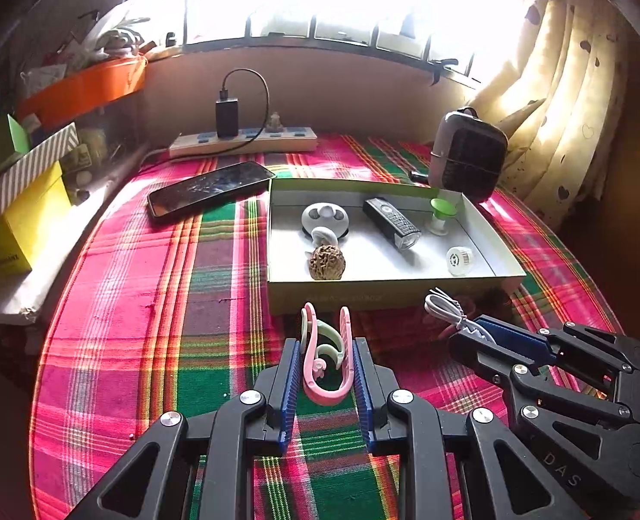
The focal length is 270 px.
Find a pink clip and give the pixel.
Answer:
(324, 386)

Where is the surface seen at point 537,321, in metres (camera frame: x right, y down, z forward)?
(0.231, 0.060, 0.207)

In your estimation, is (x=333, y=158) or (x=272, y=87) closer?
(x=333, y=158)

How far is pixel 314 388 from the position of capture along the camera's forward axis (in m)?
0.097

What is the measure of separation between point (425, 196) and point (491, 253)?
10.5cm

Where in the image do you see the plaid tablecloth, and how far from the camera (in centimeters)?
[121,295], 18.1 centimeters

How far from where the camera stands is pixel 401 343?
0.592ft

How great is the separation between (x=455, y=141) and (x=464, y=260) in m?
0.193

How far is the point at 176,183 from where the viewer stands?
0.982ft

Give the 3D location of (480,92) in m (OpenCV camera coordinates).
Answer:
(0.386, -0.420, 0.465)

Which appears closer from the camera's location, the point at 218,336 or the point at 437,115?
the point at 218,336

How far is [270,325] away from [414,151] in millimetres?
509

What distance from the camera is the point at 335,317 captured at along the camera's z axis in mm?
191

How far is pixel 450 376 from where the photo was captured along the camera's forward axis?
0.534 feet

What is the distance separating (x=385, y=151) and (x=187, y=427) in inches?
20.92

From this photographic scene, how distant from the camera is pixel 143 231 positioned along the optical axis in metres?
0.241

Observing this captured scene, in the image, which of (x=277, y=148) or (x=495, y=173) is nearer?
(x=495, y=173)

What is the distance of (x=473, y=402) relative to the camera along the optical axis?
0.481 ft

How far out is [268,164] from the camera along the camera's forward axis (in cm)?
38.1
